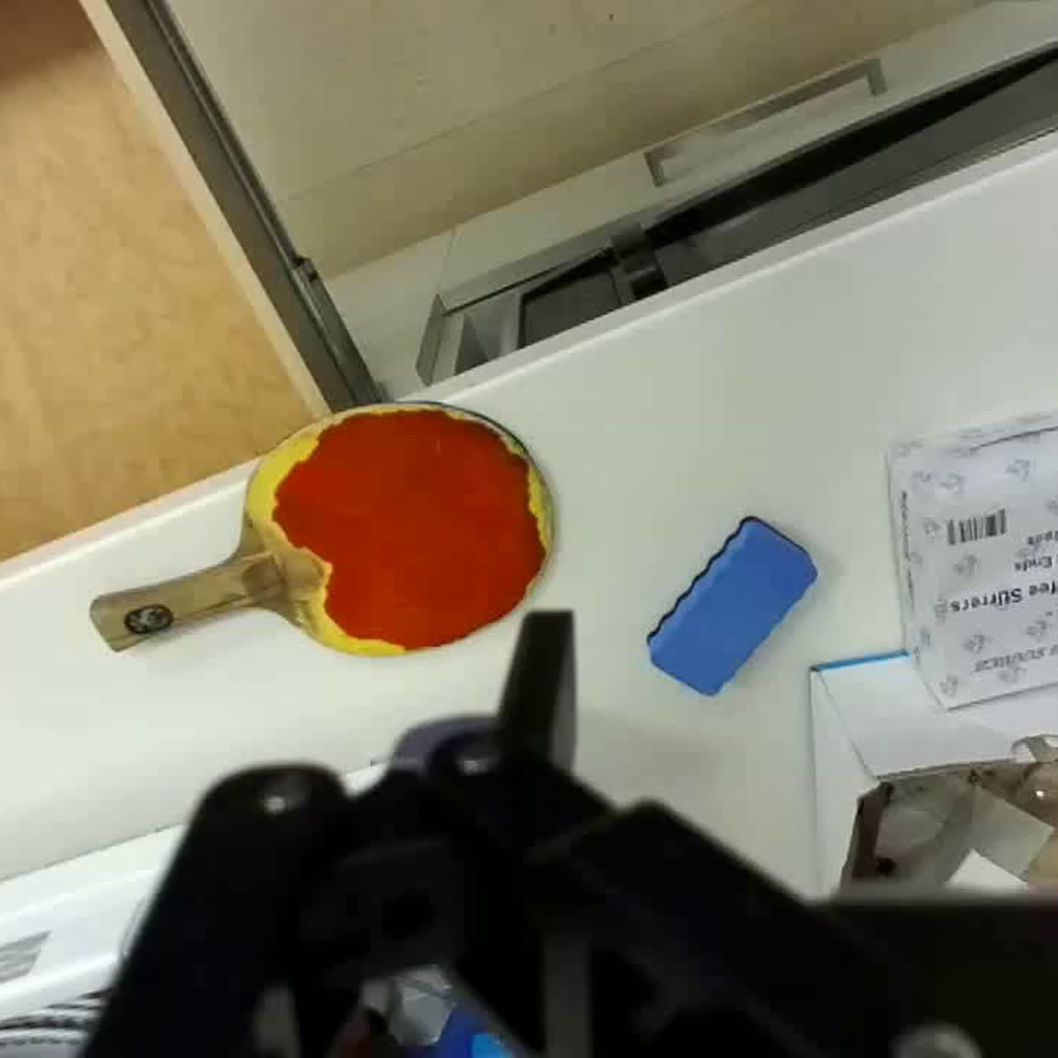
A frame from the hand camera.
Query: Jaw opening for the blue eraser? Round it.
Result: 6 centimeters
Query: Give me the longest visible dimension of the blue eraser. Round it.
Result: 12 centimeters
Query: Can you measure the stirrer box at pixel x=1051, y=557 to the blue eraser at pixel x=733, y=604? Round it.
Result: 19 centimeters
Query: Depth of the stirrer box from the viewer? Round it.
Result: 62 centimeters
